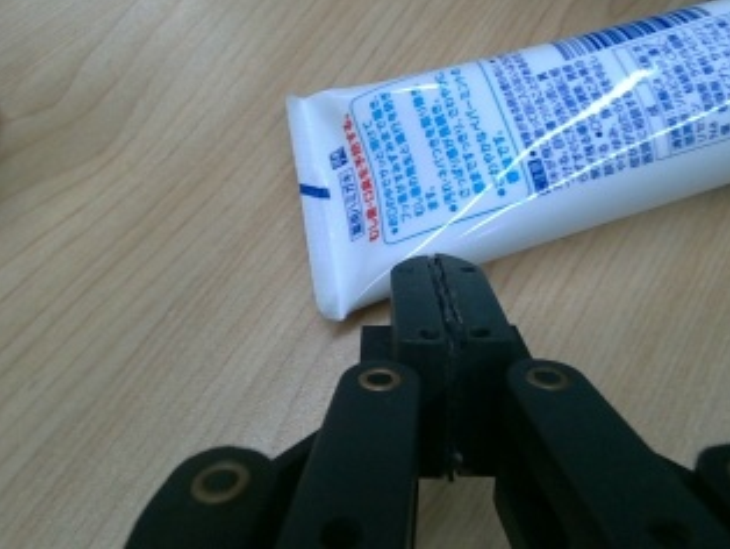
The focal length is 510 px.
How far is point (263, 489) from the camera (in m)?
0.055
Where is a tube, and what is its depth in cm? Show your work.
Pixel: (475, 159)
Endpoints: (568, 40), (610, 219)
Apparent size = sqrt((610 - 568)**2 + (219 - 40)**2) = 184 px
Physical size ~ 4.1 cm
Depth = focal length * physical size / apparent size = 510 * 4.1 / 184 = 11.4 cm
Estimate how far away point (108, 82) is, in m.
0.146
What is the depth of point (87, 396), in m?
0.109
